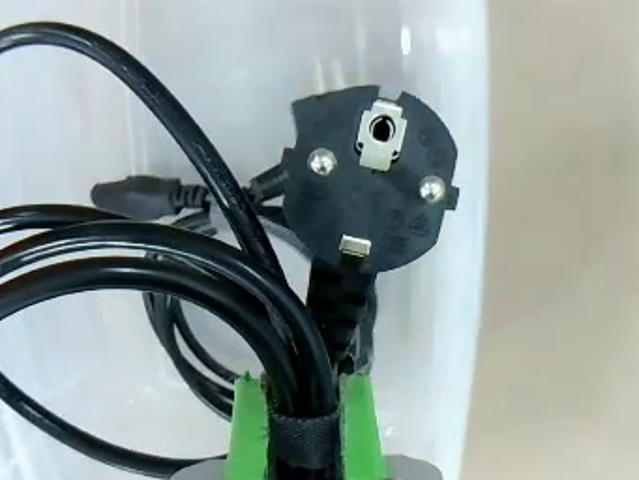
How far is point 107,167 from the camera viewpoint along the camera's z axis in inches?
13.15

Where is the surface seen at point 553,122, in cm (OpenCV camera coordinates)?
(11.2, -5.6, 30.9)

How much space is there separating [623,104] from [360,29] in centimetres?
13.0

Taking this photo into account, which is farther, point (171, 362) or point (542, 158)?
point (171, 362)

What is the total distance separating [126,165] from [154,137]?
0.068 feet

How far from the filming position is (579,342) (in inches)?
13.56

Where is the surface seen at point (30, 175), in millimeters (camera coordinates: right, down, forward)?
(-135, -31, 299)

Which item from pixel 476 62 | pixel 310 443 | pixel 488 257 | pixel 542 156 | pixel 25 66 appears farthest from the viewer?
pixel 488 257

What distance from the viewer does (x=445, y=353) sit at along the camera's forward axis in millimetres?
239

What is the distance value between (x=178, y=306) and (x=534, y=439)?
8.45 inches

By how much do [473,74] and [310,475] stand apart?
13.5 cm

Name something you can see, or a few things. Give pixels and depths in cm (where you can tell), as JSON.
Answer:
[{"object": "coiled black cable", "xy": [85, 276]}, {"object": "round power plug", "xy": [375, 179], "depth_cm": 13.1}]

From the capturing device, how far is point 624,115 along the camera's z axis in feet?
0.990

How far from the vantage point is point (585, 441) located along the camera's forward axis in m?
0.365

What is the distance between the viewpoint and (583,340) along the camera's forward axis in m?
0.344

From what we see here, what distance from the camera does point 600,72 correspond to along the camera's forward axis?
29.7cm

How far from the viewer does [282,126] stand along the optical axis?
325 mm

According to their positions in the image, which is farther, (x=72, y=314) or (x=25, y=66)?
(x=72, y=314)
